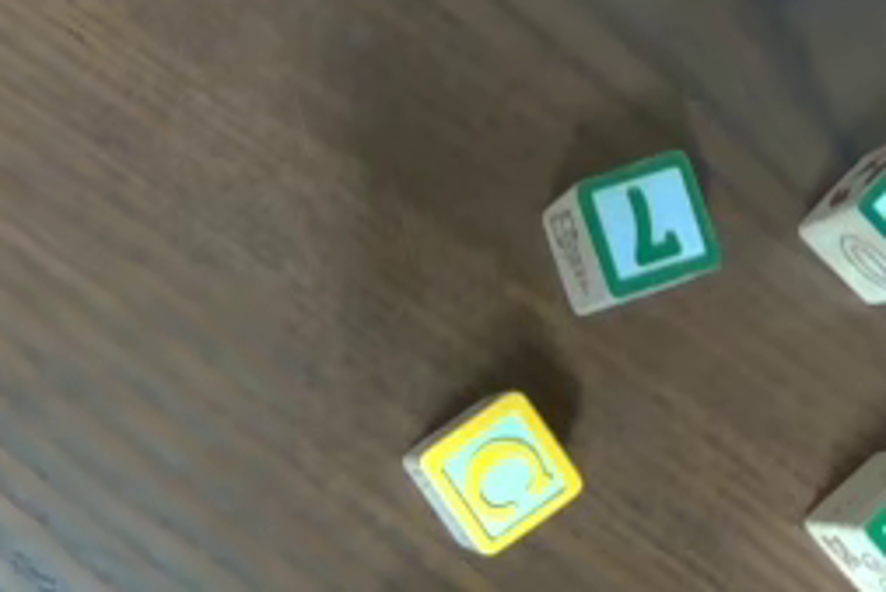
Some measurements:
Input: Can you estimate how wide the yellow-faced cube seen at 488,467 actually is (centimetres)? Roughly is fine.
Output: 3 centimetres
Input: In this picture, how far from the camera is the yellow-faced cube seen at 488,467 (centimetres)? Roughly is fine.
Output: 27 centimetres
